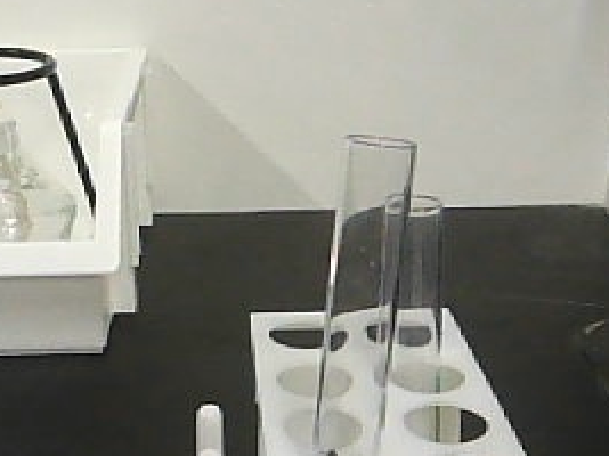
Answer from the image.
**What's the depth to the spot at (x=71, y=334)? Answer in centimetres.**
56.6

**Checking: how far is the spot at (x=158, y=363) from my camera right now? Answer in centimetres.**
56.5

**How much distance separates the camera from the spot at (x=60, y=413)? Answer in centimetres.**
51.8

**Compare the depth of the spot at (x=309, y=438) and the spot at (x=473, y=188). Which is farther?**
spot at (x=473, y=188)

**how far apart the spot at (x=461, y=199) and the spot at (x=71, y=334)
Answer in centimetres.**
32.7

